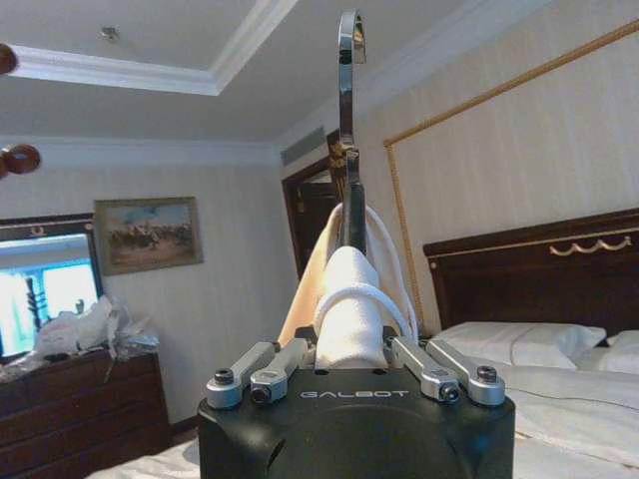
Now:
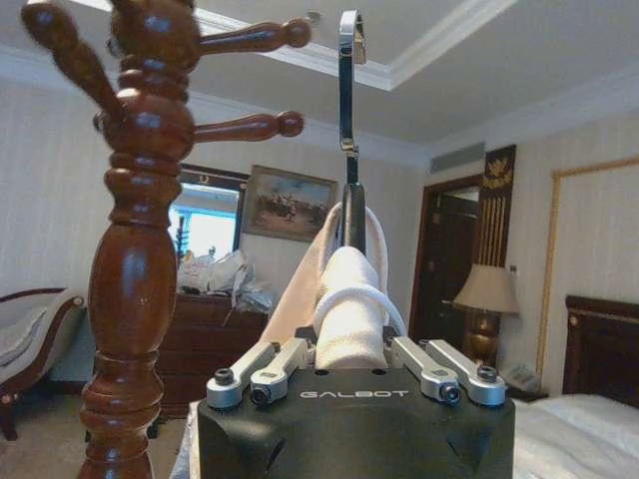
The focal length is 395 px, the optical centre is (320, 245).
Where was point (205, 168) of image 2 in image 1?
[34, 218]
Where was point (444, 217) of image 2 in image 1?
[307, 204]
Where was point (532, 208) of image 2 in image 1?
[377, 177]
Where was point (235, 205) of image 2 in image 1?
[87, 248]
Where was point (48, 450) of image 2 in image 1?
out of view
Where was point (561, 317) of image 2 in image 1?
[424, 266]
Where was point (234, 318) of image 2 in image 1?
[117, 370]
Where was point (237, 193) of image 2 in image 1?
[84, 235]
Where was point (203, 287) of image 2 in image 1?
[71, 349]
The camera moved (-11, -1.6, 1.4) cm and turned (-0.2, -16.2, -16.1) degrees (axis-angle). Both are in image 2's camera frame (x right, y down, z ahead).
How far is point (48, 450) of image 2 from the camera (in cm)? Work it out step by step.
In image 1: out of view, so can't triangulate
Estimated depth ≈ 219.3 cm
